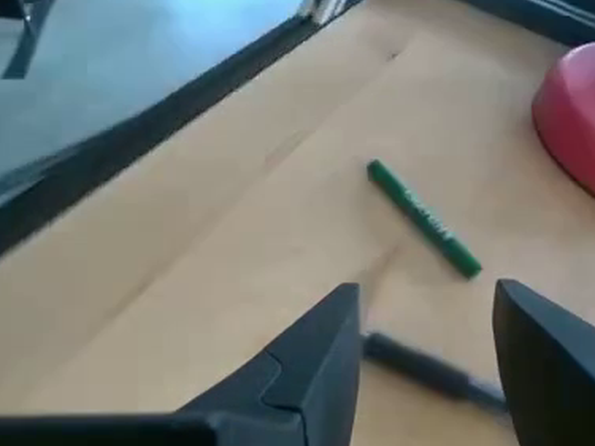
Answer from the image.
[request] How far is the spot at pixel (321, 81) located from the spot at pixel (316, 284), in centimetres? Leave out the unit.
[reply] 13.5
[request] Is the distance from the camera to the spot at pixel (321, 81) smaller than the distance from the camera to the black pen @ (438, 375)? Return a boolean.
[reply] False
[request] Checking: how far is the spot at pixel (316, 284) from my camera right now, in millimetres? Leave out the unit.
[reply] 207
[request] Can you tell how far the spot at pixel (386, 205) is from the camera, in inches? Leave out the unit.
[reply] 9.3
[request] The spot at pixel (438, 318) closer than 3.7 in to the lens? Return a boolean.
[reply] False
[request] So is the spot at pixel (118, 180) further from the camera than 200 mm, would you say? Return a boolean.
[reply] True
